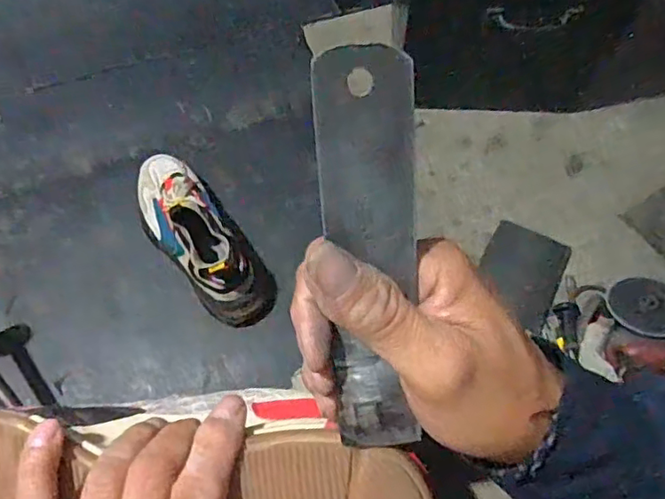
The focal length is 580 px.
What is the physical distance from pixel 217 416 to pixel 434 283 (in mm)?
113

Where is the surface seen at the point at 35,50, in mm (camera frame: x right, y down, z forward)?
(-490, -329, 965)

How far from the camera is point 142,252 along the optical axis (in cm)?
84.2

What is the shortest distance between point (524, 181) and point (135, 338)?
62.3cm

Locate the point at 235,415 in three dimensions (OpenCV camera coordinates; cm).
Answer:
(-4.3, 7.3, 25.8)

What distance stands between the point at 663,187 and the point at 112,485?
0.908 m

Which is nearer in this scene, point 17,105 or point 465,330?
point 465,330

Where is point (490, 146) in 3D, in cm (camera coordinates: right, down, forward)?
(24.9, -16.2, 92.3)

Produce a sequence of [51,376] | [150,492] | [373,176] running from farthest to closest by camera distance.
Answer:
[51,376], [150,492], [373,176]

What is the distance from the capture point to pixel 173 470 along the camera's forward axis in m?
0.245

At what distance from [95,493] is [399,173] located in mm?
181

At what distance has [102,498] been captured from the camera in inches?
9.54

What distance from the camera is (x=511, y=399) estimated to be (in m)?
0.211

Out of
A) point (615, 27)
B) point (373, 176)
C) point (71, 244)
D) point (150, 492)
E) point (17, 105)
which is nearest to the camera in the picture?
point (373, 176)

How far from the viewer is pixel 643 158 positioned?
95.5cm

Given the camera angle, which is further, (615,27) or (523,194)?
(615,27)

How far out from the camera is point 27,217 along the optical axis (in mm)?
850

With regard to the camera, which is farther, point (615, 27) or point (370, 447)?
point (615, 27)

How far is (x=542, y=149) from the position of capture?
3.063 feet

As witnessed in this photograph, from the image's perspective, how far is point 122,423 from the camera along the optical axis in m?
0.298

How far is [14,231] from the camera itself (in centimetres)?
83.7

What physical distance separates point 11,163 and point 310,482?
0.829 meters

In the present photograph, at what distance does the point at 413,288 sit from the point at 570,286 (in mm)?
692
